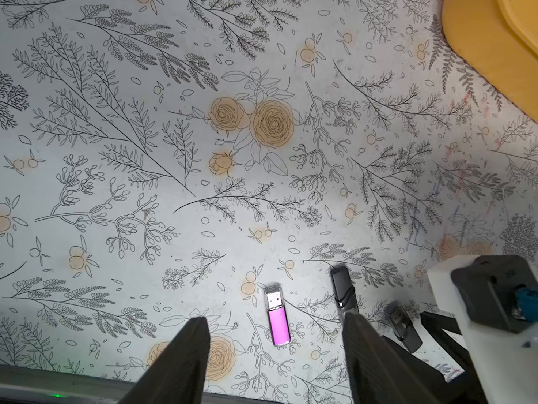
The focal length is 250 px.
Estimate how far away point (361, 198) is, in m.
0.236
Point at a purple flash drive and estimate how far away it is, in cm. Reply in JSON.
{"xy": [276, 308], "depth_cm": 21.8}
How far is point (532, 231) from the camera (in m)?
0.282
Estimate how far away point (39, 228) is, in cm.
18.5
